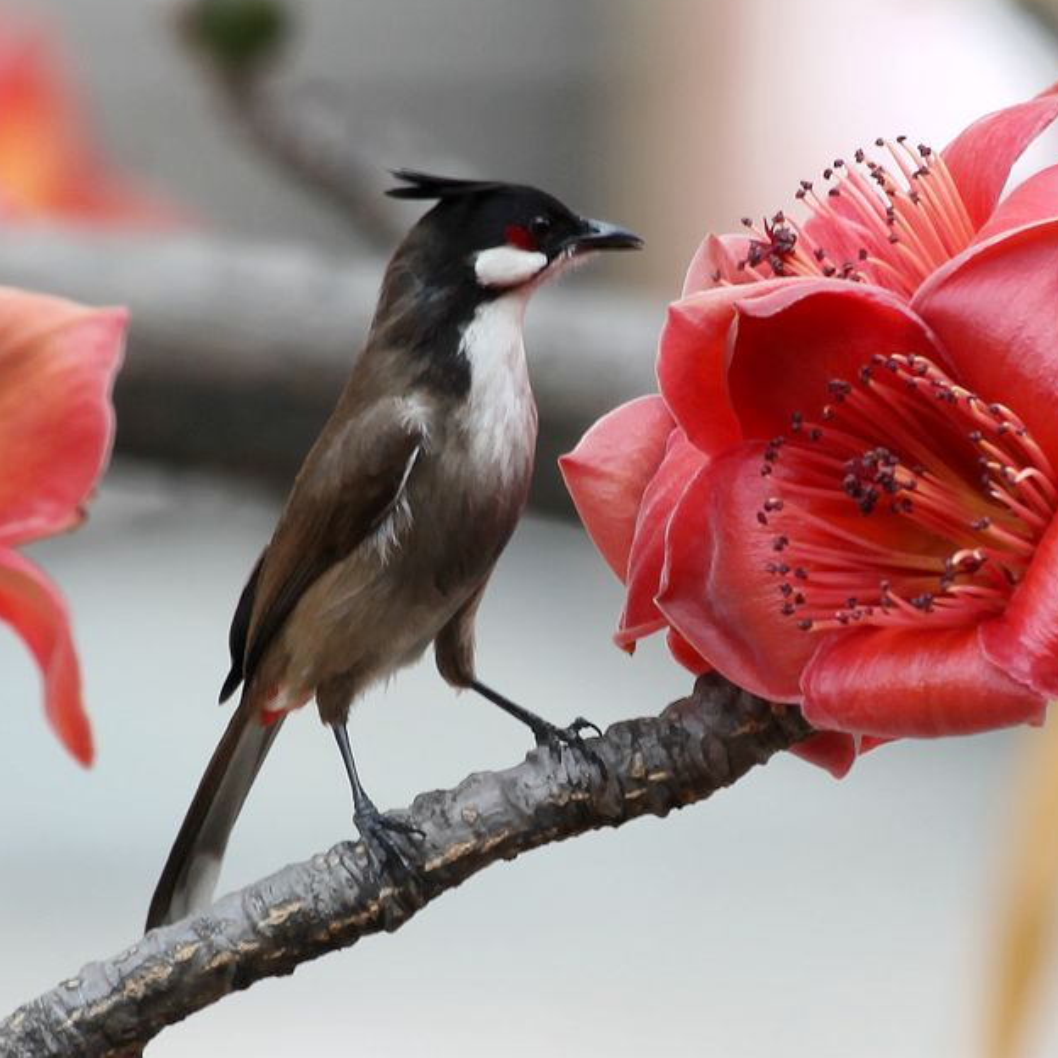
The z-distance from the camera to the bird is seventy-nine centimetres.
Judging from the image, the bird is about nineteen centimetres long.
